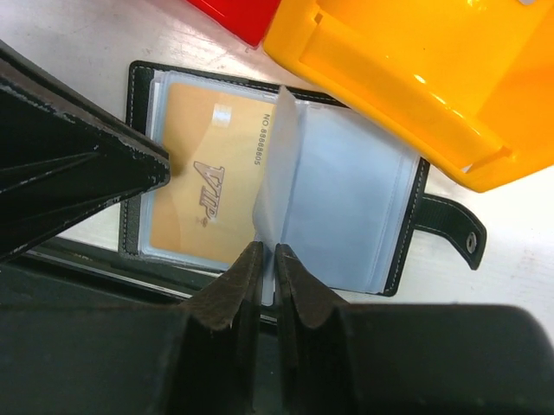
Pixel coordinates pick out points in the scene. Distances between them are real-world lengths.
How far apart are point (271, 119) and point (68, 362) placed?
150 millimetres

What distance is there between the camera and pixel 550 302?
0.21 metres

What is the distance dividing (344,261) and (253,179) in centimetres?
6.9

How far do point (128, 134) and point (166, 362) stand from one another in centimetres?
12.6

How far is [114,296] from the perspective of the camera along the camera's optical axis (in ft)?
0.66

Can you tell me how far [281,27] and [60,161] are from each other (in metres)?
0.09

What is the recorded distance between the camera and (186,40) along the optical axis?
16.8 centimetres

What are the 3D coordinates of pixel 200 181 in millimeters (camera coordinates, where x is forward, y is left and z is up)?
(176, 39, 13)

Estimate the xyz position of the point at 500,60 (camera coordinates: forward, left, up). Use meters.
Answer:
(0.171, -0.114, 0.074)

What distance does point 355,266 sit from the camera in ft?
0.63

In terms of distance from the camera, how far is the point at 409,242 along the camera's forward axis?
0.629ft

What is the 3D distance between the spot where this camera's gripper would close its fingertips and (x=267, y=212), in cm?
1.6

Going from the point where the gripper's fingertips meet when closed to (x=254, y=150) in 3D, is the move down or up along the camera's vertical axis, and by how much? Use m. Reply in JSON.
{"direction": "up", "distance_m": 0.047}

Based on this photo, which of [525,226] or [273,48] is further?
[525,226]

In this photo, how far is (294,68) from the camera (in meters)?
0.14

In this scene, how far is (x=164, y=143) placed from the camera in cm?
17.3

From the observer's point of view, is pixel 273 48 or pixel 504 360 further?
pixel 273 48

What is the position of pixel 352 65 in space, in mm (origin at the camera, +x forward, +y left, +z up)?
(133, -30, 55)

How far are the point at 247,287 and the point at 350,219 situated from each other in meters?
0.11

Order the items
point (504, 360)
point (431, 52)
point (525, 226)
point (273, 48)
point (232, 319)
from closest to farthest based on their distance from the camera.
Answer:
point (504, 360)
point (232, 319)
point (273, 48)
point (431, 52)
point (525, 226)

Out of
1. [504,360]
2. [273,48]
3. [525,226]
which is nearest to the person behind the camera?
[504,360]

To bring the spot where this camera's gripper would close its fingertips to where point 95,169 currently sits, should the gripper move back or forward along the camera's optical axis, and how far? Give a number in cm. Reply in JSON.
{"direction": "back", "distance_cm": 1.9}

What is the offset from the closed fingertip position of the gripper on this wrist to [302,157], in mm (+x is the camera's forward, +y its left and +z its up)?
(27, -17, 44)

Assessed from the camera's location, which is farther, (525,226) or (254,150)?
(525,226)

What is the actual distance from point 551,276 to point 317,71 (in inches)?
7.45

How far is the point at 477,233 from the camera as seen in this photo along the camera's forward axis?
0.16m

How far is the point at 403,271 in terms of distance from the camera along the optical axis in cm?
19.9
